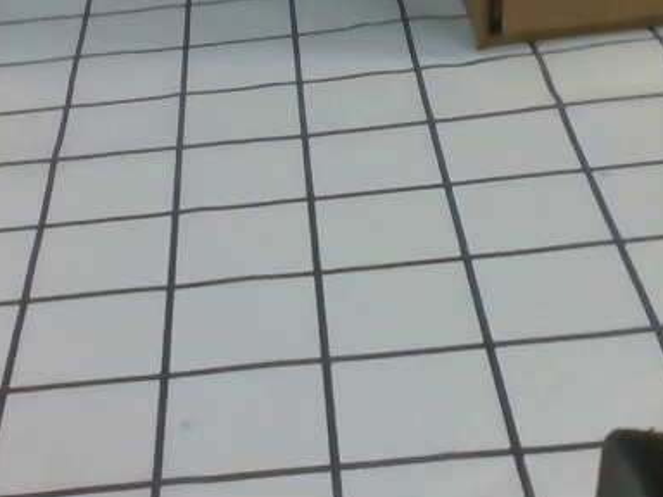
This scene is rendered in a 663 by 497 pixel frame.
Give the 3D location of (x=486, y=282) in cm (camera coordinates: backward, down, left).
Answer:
(-31.7, 1.0, -4.6)

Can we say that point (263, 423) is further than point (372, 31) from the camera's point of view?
No

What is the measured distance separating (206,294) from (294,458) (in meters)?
0.071

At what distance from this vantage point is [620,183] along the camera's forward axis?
35.0 centimetres

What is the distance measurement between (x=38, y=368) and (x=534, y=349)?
14.0 centimetres

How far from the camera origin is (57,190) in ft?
1.196

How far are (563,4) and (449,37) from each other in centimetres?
4.8

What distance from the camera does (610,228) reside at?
33.4 cm

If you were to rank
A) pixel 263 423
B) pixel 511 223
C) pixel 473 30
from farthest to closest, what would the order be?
pixel 473 30, pixel 511 223, pixel 263 423

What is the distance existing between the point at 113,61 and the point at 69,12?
5.2cm

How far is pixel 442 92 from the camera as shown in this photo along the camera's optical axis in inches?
15.78

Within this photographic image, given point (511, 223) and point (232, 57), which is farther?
point (232, 57)

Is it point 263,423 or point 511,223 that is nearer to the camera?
point 263,423

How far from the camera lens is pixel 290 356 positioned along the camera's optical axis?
296 millimetres

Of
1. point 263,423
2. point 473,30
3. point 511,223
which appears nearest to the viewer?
point 263,423

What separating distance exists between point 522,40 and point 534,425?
0.640 feet

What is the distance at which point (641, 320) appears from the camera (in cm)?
30.1

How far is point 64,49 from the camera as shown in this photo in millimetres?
444

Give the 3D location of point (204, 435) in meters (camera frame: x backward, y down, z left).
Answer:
(-0.274, 0.050, 0.034)

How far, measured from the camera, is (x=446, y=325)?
30.3 centimetres

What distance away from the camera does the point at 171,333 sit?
304 millimetres

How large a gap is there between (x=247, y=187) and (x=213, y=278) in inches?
1.91

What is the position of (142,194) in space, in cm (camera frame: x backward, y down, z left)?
(-36.1, -1.9, 6.6)
